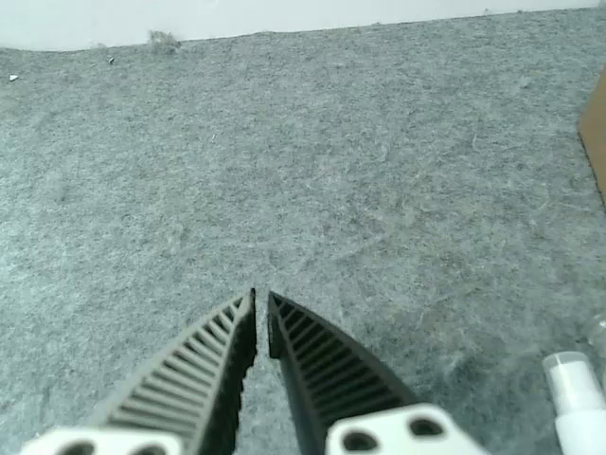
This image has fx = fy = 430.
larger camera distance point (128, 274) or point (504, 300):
point (128, 274)
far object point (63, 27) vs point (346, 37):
point (63, 27)
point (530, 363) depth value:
7.6 inches
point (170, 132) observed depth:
13.0 inches
